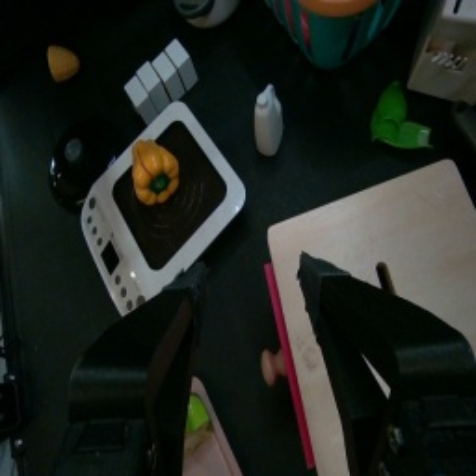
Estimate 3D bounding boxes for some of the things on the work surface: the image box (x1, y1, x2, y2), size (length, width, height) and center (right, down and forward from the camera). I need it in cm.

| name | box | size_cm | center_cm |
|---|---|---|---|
| white plastic bottle | [255, 84, 283, 156] | [3.7, 2.4, 6.6] | [3.8, -9.7, 34.7] |
| white rectangular block | [152, 52, 186, 100] | [3.9, 2.4, 3.3] | [-9.7, -16.7, 41.7] |
| white rectangular block | [165, 39, 197, 89] | [4.0, 2.2, 3.4] | [-7.9, -18.1, 41.8] |

